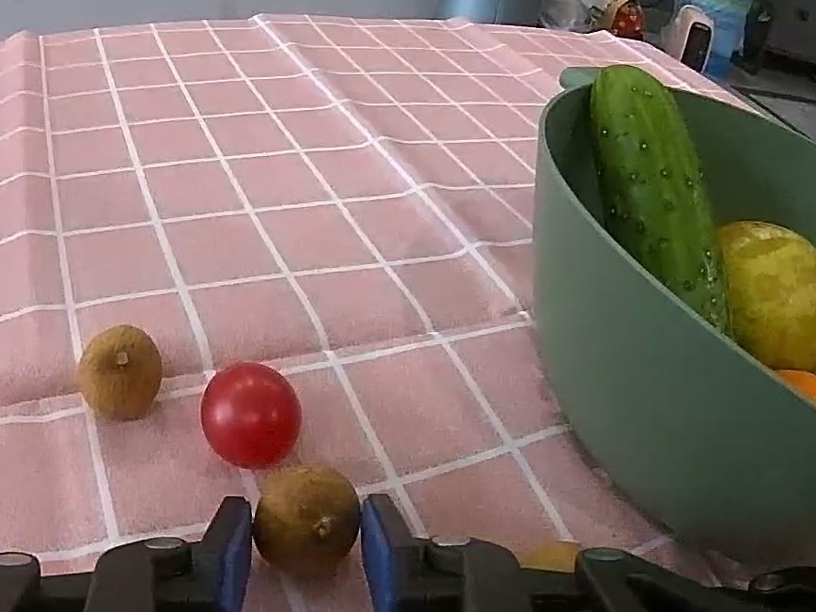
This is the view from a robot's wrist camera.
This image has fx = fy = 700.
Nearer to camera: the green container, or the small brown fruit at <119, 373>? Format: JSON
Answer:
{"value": "green container"}
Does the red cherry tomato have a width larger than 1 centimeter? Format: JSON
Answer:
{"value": true}
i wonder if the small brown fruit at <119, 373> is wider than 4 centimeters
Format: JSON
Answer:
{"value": false}
